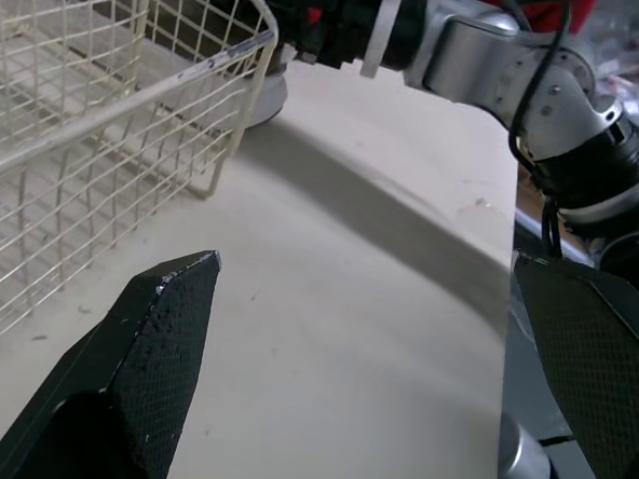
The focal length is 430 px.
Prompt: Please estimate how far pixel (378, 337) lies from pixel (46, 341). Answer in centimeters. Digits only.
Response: 15.5

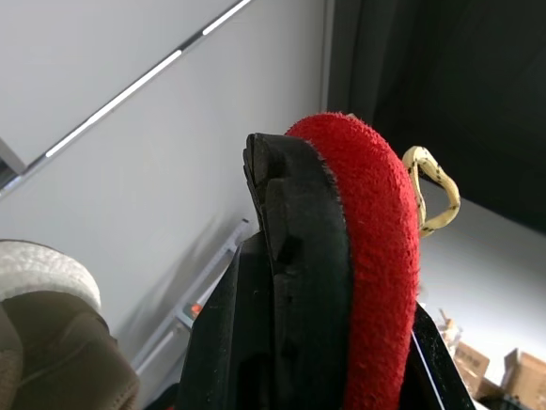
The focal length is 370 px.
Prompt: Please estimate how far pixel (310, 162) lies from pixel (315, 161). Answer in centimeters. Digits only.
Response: 0.1

